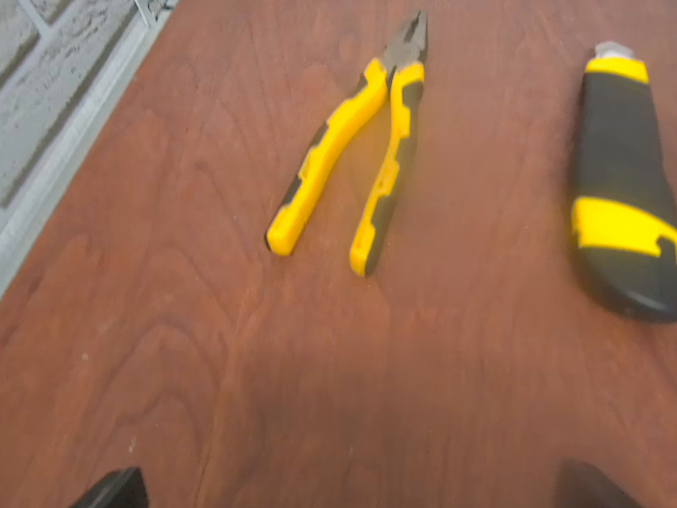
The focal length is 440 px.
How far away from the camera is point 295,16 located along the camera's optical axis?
0.32 meters

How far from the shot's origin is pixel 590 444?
0.488ft

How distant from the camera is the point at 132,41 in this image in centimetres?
37.4

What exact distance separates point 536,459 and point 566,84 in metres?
0.18

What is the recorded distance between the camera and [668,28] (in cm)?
24.7

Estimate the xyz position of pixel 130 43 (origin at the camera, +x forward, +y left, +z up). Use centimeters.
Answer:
(37.5, 17.6, 16.9)

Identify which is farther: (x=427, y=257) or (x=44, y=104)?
(x=44, y=104)

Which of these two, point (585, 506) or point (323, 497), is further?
point (323, 497)

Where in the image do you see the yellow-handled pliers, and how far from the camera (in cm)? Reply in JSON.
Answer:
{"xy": [320, 163], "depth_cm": 21.2}

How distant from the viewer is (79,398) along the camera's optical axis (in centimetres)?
19.0

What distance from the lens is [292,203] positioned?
203mm

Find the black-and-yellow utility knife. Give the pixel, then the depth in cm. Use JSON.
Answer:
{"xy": [621, 178], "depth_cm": 17.7}

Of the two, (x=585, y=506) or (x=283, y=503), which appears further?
(x=283, y=503)

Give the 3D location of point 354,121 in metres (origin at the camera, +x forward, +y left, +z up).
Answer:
(0.227, -0.009, 0.065)

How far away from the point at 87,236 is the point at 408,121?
0.17 m

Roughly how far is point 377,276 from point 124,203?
0.15m

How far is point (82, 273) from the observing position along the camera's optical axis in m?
0.23

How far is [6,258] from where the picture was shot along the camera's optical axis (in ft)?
0.94
